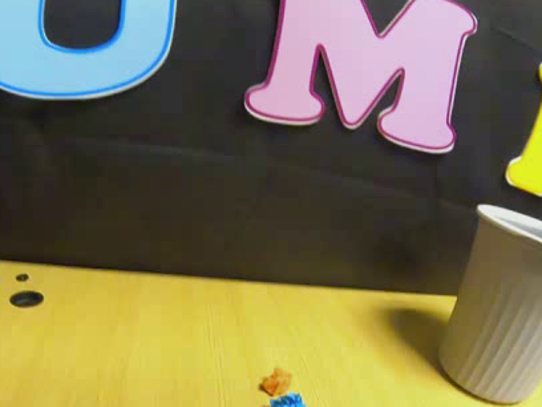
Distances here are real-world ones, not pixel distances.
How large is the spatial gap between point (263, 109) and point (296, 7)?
0.556 feet

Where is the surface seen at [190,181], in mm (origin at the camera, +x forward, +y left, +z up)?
(591, 111, 36)

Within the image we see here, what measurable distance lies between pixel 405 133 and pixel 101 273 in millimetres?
553

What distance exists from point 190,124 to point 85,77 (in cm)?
15.3

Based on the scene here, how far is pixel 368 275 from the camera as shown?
29.09 inches

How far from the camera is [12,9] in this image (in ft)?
1.33

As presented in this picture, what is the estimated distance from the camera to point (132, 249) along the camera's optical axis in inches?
24.49

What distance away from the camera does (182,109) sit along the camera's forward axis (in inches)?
21.32

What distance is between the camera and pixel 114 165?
21.73 inches

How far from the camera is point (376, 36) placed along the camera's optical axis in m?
0.55

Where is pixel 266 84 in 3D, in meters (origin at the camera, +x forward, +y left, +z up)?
(0.548, -0.002, 0.178)

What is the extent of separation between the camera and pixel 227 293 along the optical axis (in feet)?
2.22

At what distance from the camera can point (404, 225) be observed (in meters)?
0.70

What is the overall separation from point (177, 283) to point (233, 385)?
10.69 inches

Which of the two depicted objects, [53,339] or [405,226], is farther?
[405,226]

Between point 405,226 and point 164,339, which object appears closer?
point 164,339

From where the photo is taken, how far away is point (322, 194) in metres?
0.65

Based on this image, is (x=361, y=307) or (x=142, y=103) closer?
(x=142, y=103)

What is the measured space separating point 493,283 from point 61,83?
0.61 meters

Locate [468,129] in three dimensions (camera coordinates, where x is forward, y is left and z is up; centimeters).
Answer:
(63.9, -33.0, 14.6)

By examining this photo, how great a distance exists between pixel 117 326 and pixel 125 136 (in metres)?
0.29
